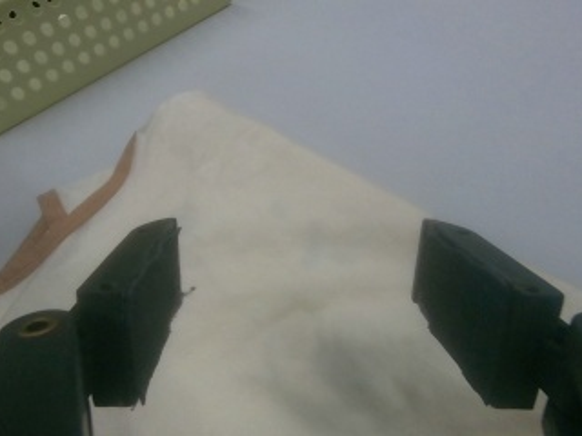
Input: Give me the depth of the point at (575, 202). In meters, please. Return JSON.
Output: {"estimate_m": 0.192}
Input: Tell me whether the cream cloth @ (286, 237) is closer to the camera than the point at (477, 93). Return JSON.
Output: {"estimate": true}
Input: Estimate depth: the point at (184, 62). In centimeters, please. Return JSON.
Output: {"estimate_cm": 33.3}
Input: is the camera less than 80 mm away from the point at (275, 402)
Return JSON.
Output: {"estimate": false}
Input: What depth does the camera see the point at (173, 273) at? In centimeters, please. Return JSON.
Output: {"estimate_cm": 9.5}
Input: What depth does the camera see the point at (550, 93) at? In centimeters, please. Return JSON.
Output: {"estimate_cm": 24.5}
